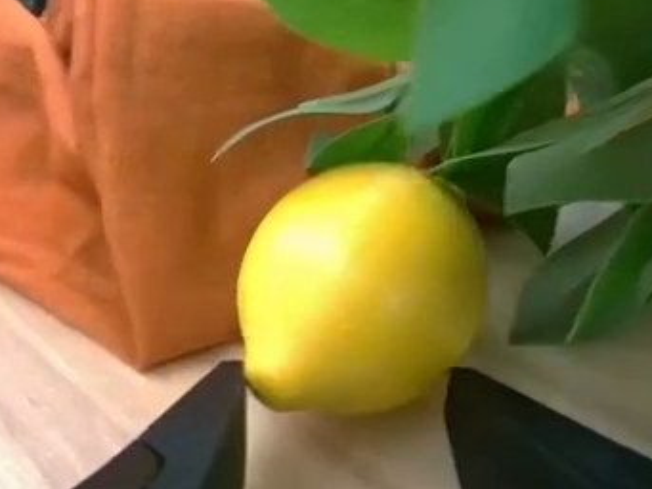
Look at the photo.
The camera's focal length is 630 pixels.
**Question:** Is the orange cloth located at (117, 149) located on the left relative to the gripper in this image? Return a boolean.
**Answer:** True

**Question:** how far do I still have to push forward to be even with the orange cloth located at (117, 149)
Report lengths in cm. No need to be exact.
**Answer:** About 3cm.

